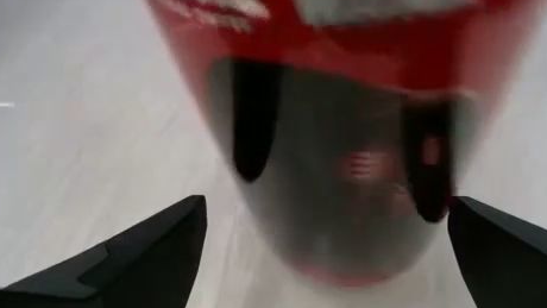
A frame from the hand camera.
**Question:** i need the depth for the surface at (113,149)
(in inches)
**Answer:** 7.1 in

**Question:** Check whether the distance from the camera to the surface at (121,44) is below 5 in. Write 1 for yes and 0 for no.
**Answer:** 0

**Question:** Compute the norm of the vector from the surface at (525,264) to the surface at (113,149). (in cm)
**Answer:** 16.6 cm

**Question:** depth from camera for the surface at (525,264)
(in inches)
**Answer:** 2.9 in

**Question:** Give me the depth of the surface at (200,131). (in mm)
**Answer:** 179 mm

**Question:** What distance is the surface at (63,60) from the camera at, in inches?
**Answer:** 9.1 in

